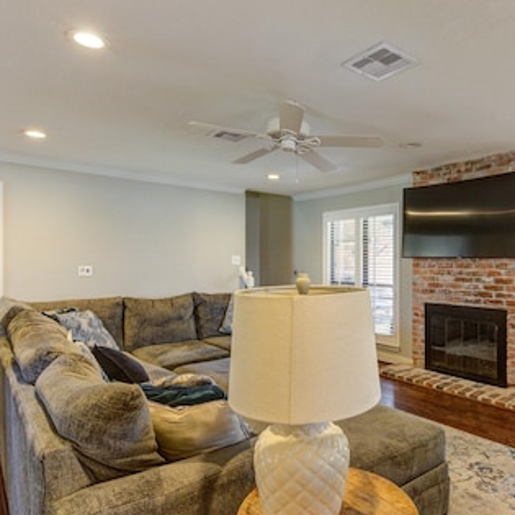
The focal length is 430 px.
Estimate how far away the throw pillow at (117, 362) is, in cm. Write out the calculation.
Endpoints: (92, 348), (149, 380)
Actual size ~ 35.0 cm
Size in the image = sqrt((149 - 92)**2 + (380 - 348)**2) = 65 px
Distance = focal length * actual size / size in the image = 430 * 35.0 / 65 = 231.5 cm
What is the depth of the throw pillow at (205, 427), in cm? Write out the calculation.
Endpoints: (152, 429), (248, 429)
Actual size ~ 32.9 cm
Size in the image = 248 - 152 = 96 px
Distance = focal length * actual size / size in the image = 430 * 32.9 / 96 = 147.4 cm
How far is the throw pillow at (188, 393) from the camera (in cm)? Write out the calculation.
Endpoints: (145, 396), (224, 393)
Actual size ~ 32.2 cm
Size in the image = sqrt((224 - 145)**2 + (396 - 393)**2) = 79 px
Distance = focal length * actual size / size in the image = 430 * 32.2 / 79 = 175.3 cm
